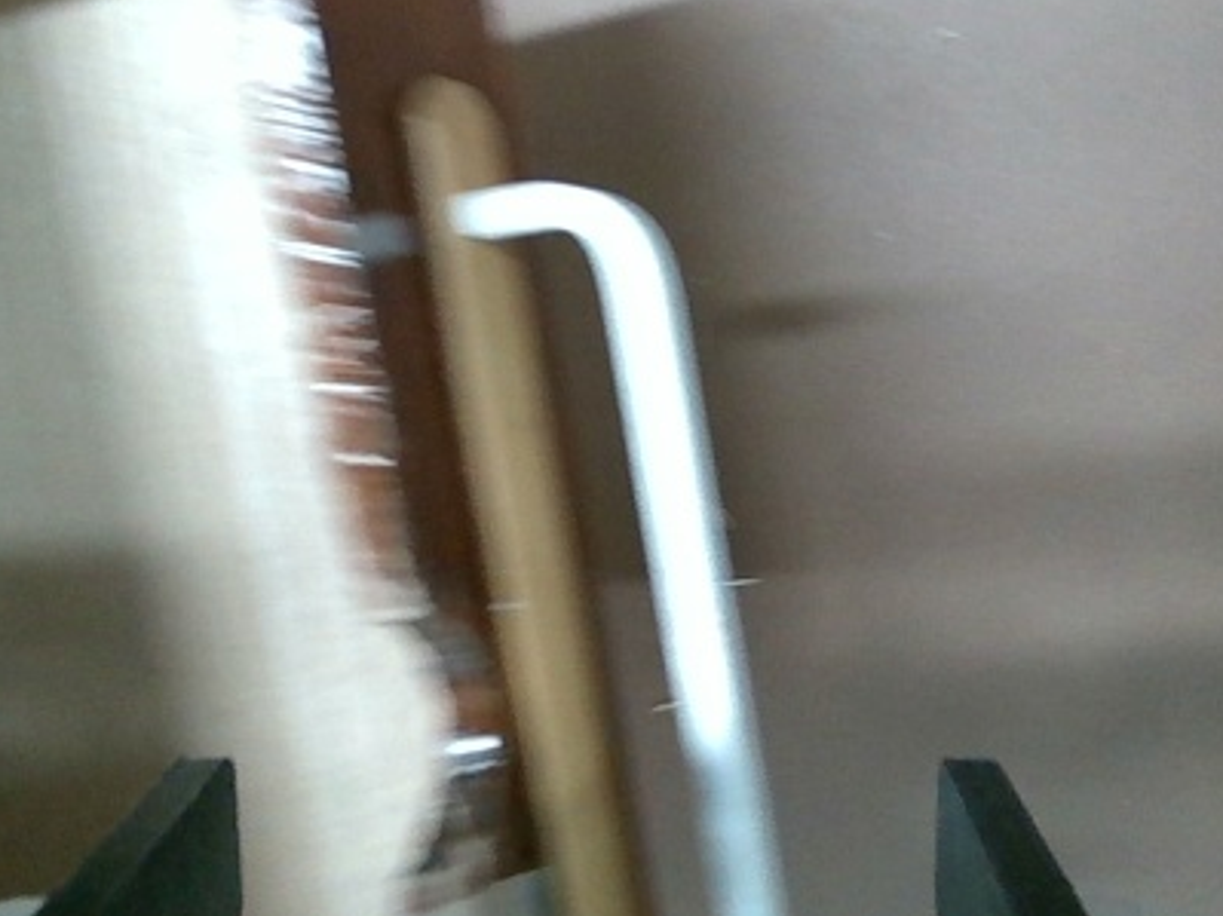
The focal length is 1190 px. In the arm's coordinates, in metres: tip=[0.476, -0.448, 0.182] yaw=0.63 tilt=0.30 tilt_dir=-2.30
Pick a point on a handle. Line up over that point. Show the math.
Handle: pixel (697, 632)
Where the gripper would land: (689, 640)
Error right in the image ≈ 0.002 m
Error up in the image ≈ 0.001 m
Image right, in the arm's axes = (cos(yaw), sin(yaw)) = (cos(0.63), sin(0.63)) = (0.808, 0.589)
Image up, in the arm's axes = (-sin(yaw), cos(yaw)) = (-0.589, 0.808)
Move = error right * image right + error up * image up = 0.002 * (0.808, 0.589) + 0.001 * (-0.589, 0.808) = (0.001, 0.002) m
Goal = tip + move = (0.476, -0.448) + (0.001, 0.002) = (0.477, -0.446) m
Distance to move = sqrt(0.001^2 + 0.002^2) = 0.002 m
Lined up before moving (within 0.02 m)? 0.002 < 0.02, so yes
